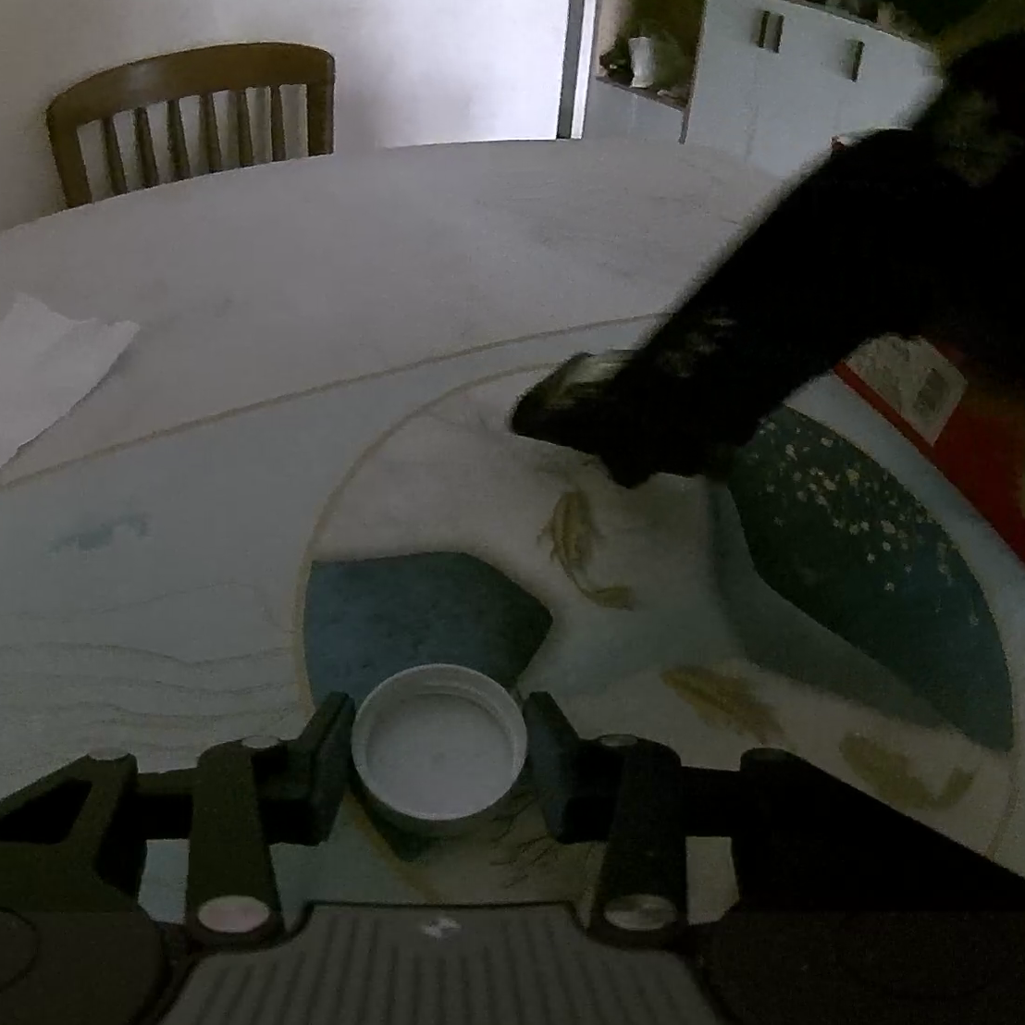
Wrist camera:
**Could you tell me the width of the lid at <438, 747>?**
1.5 inches

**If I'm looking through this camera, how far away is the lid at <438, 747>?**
5.8 inches

